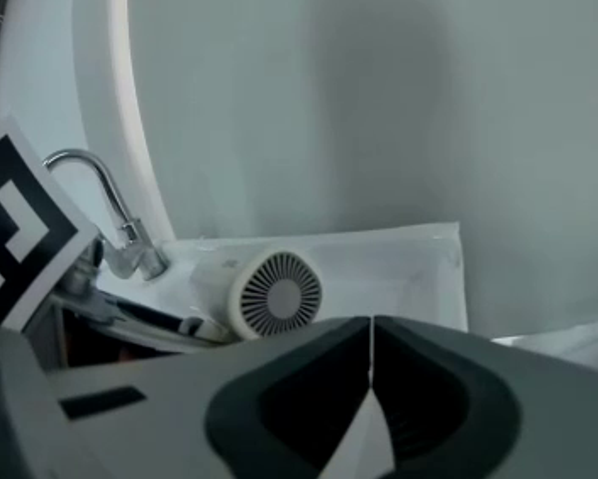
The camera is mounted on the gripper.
> From the spot at pixel <493, 300>, how far is the spot at pixel <410, 219> in cm? Format: JSON
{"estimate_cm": 25.0}
> Give the 3D distance separating the spot at pixel <293, 44> and the spot at pixel <146, 137>. I need it in cm. Format: JSON
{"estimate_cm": 49.2}
> If you measured straight from the spot at pixel <249, 171> to the spot at pixel <475, 210> with a ruler, what would you get in cm? Format: JSON
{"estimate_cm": 42.9}
> how about the spot at pixel <493, 300>, is it farther than 98 centimeters from the camera
Format: JSON
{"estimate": false}
> Which is the more distant of the spot at pixel <146, 137> and the spot at pixel <475, 210>? Format: JSON
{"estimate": "spot at pixel <146, 137>"}
